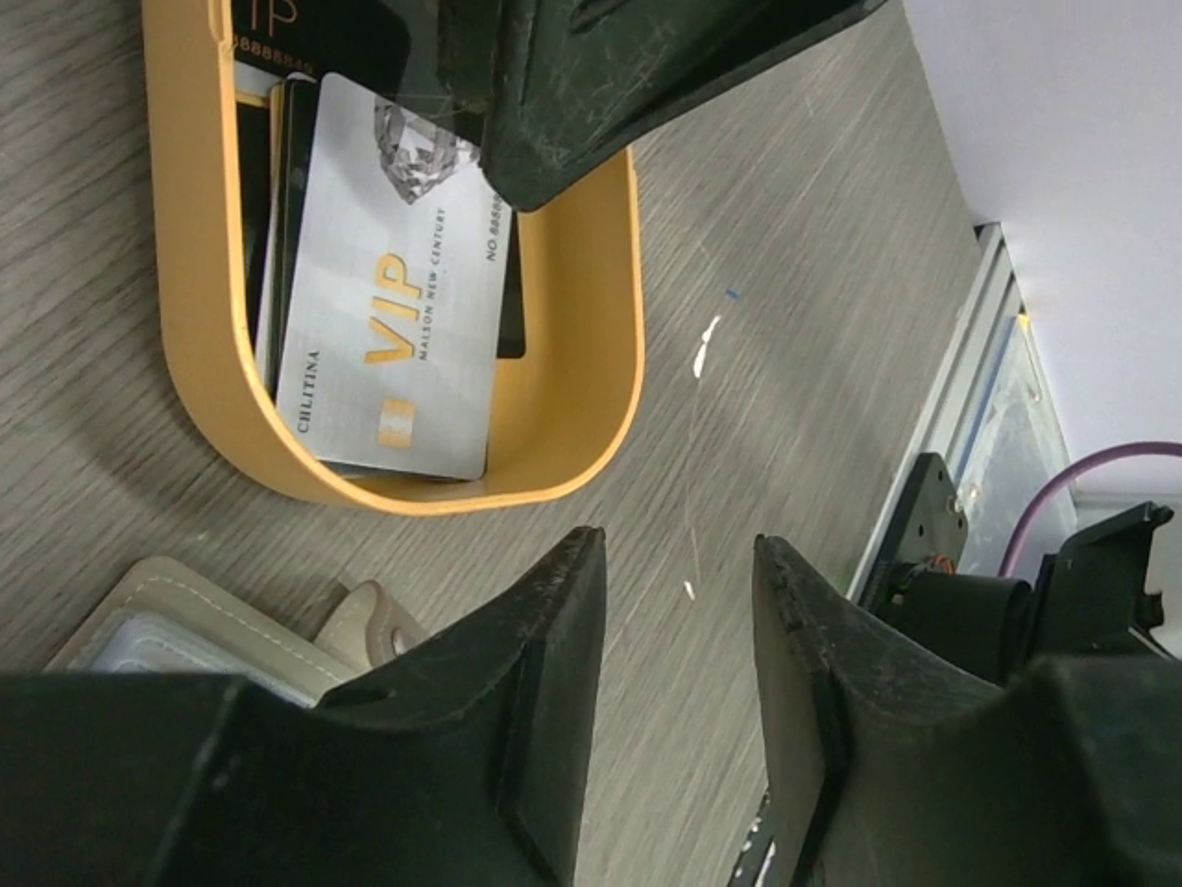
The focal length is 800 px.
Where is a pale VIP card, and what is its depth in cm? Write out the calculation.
Position in the image: (398, 278)
Edge pixels: (376, 467), (416, 117)
Apparent span = sqrt((416 - 376)**2 + (467 - 117)**2) = 352 px
Actual span ~ 8.5 cm
Distance from the camera = focal length * actual span / apparent span = 800 * 8.5 / 352 = 19.3 cm
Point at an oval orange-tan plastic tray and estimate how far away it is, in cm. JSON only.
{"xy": [566, 392], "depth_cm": 21.5}
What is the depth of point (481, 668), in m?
0.081
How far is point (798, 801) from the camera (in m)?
0.085
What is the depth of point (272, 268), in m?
0.166
